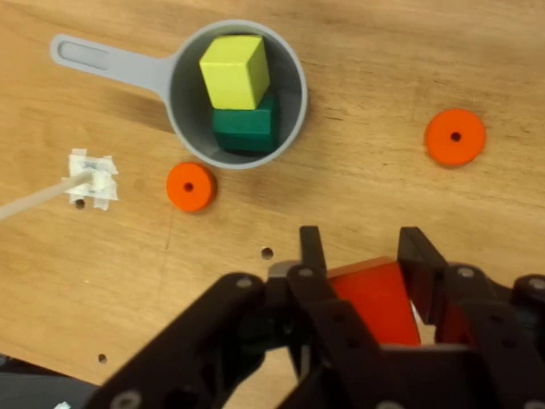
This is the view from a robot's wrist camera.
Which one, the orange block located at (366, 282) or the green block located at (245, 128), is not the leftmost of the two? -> The orange block.
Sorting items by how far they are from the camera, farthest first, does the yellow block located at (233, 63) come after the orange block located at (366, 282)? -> No.
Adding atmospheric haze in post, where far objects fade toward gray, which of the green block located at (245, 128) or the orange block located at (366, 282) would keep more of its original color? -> The orange block.
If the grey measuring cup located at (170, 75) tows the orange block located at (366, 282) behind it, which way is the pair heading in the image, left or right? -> Left.
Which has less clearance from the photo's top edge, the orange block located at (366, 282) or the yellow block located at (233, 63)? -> The yellow block.
